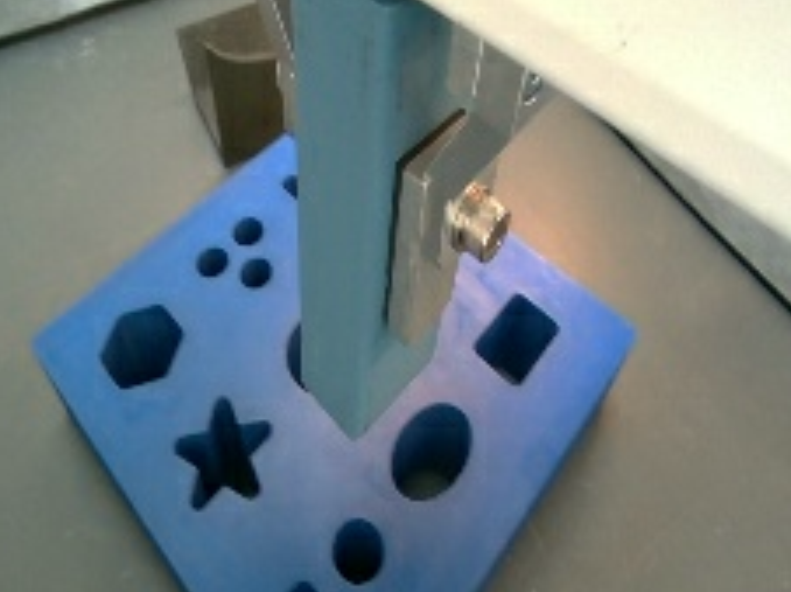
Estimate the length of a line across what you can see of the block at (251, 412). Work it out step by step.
Real size ~ 23.7 cm
Edge pixels: (78, 301), (493, 568)
Size in the image = sqrt((493 - 78)**2 + (568 - 301)**2) = 493 px
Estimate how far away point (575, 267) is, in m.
0.375
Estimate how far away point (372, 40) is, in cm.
10.1
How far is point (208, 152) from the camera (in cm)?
43.7
